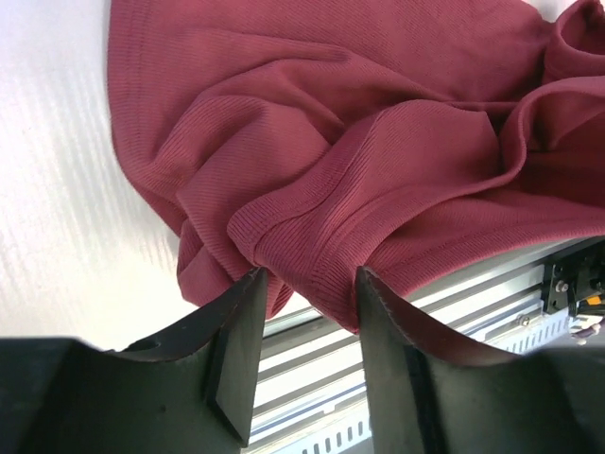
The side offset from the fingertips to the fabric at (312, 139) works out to 1 millimetre right.
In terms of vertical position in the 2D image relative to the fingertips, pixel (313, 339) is further down.
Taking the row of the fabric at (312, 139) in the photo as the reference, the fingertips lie below it.
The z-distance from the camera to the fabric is 188 millimetres.
